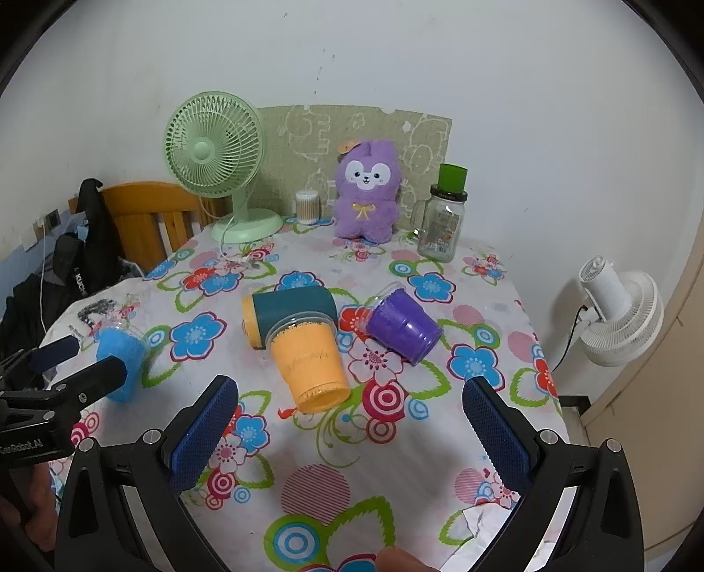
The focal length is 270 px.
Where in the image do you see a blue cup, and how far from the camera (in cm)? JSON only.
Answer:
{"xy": [121, 352], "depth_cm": 22.5}

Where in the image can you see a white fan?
(621, 313)

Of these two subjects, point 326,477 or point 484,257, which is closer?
point 326,477

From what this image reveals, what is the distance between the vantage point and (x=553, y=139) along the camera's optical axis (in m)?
0.415

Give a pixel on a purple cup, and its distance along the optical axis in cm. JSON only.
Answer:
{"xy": [403, 328], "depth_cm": 29.4}

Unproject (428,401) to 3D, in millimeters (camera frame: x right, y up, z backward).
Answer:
(85, -109, -271)

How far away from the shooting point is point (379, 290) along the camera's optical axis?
42.7 centimetres

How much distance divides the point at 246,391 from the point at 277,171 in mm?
541

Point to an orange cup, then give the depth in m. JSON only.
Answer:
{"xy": [310, 363], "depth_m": 0.237}

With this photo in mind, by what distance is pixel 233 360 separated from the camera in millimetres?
302

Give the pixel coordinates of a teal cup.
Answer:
[288,313]

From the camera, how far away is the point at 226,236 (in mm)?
539

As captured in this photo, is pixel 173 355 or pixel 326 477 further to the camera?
pixel 173 355

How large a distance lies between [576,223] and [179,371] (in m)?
0.902

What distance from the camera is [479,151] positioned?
1.612 feet

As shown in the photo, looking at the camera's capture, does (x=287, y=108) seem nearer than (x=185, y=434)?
No

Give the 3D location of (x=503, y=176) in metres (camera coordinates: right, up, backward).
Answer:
(0.359, 0.290, -0.510)

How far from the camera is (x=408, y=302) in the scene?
12.11 inches

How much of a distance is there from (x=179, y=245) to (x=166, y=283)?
41.8 centimetres

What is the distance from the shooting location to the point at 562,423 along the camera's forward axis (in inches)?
9.17

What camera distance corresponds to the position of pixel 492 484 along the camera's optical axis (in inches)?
7.47

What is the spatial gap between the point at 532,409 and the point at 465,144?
53.6 centimetres
